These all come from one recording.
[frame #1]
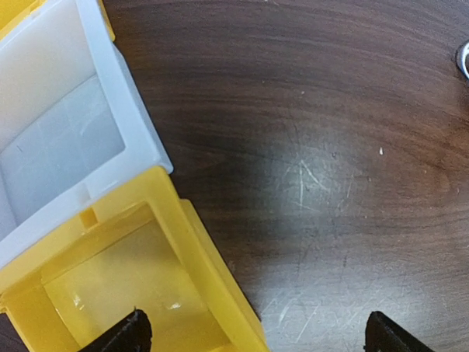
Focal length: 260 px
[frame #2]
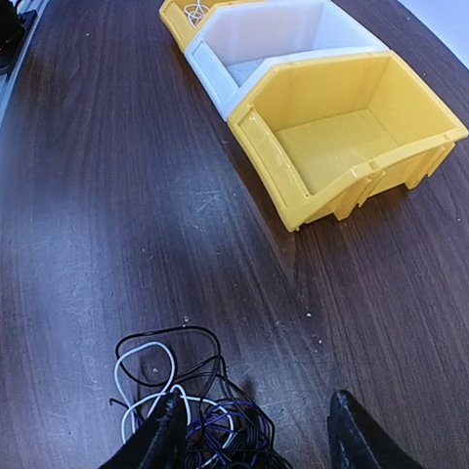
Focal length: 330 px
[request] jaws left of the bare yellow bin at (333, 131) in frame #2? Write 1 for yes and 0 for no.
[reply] 1
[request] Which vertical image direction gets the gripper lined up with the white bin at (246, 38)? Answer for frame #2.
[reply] Up.
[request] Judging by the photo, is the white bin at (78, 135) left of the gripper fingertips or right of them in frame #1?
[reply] Left.
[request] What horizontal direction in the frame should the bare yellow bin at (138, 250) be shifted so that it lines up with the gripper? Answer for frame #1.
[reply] Right.
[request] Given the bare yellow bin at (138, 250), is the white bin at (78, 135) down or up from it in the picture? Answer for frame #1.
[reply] Up.
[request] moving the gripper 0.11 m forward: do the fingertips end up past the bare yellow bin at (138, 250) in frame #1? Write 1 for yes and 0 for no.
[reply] 1
